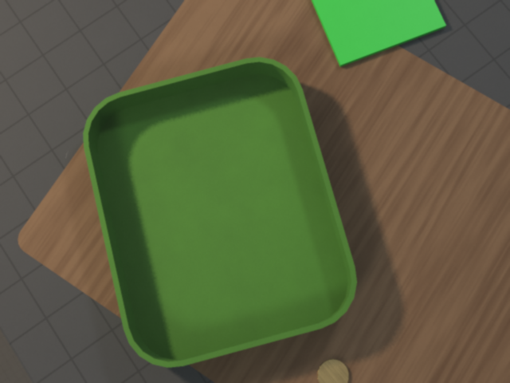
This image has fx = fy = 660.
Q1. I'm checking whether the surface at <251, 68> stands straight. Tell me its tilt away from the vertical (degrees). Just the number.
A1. 0

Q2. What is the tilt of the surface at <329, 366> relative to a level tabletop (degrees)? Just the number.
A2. 0

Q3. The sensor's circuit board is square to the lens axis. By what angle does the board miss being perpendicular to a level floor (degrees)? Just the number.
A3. 78

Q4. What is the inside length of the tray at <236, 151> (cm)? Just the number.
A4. 18.7

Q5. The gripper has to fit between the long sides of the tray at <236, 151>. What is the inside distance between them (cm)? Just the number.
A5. 15.1

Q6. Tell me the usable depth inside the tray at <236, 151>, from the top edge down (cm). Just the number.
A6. 2.3

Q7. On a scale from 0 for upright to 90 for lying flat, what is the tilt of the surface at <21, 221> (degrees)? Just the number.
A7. 89

